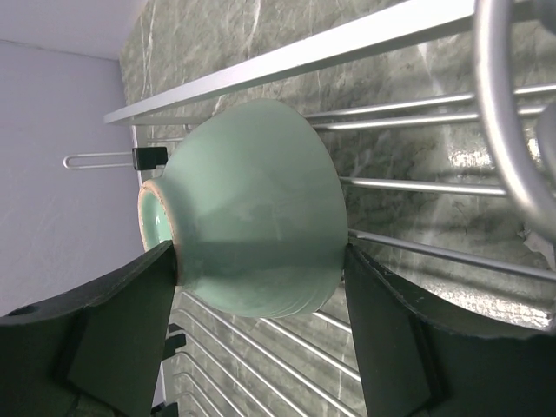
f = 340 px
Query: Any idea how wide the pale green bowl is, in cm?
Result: 9.3 cm.
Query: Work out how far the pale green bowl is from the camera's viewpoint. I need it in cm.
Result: 12.7 cm.
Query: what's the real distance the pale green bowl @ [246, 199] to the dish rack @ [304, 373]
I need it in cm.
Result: 19.4 cm.
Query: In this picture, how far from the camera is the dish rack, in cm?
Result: 26.5 cm.
